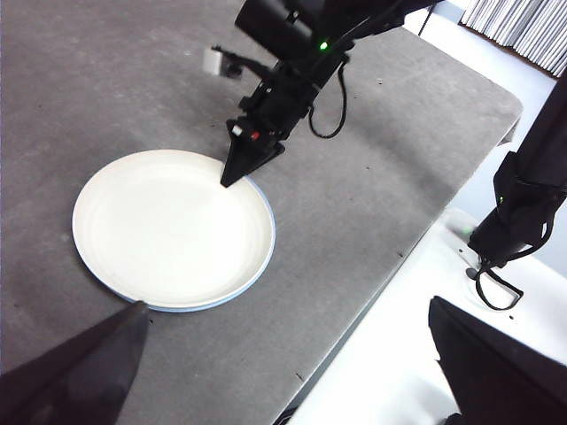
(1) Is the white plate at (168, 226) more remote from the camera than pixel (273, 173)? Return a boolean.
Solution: false
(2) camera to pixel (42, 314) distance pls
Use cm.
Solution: approx. 38.3 centimetres
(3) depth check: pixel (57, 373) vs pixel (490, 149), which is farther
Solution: pixel (490, 149)
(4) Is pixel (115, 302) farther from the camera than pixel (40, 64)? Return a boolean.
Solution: false
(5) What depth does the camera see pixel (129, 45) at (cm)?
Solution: approx. 68.4 centimetres
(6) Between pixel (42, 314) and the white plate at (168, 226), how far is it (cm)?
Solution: approx. 15.2 centimetres
